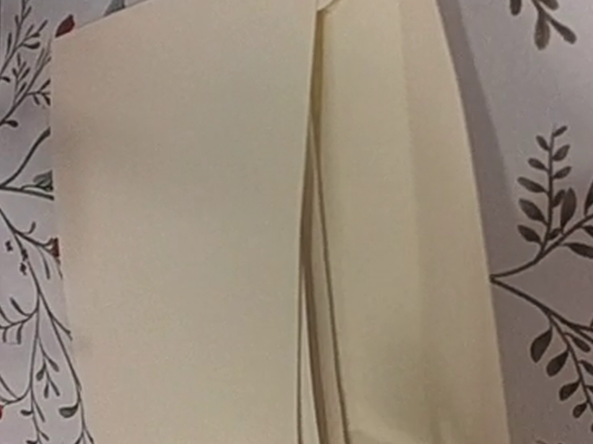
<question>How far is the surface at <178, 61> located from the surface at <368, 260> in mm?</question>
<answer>69</answer>
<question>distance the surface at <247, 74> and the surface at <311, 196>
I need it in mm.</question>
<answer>33</answer>
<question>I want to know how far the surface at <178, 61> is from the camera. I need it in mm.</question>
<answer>136</answer>
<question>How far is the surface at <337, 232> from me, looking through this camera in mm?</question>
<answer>120</answer>
